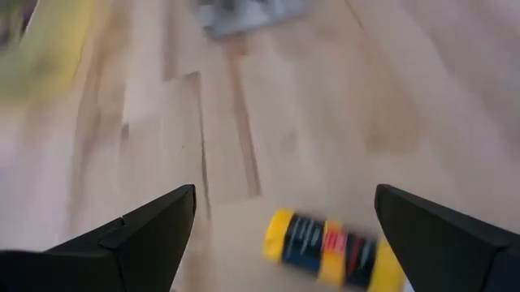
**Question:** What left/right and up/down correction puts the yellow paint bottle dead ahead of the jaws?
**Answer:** 38 mm to the right, 50 mm down

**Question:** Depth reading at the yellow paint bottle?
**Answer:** approx. 142 mm

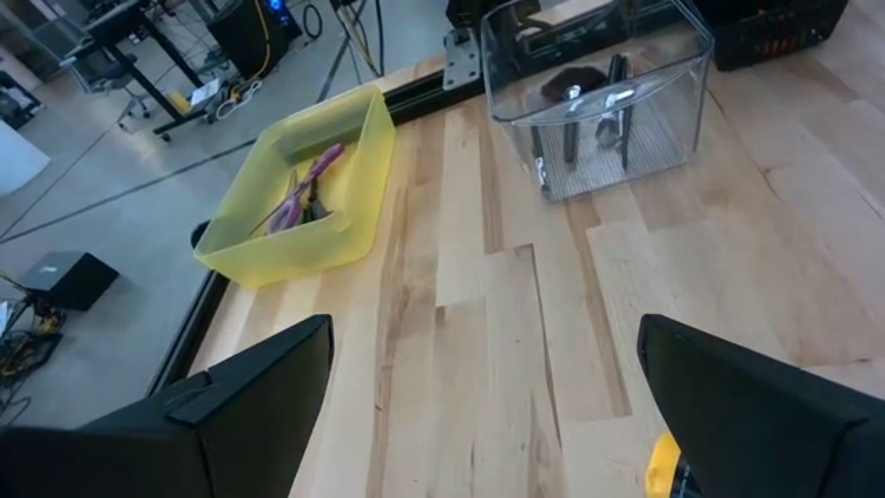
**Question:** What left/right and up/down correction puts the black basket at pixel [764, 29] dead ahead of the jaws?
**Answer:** 262 mm to the right, 106 mm up

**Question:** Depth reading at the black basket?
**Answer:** approx. 381 mm

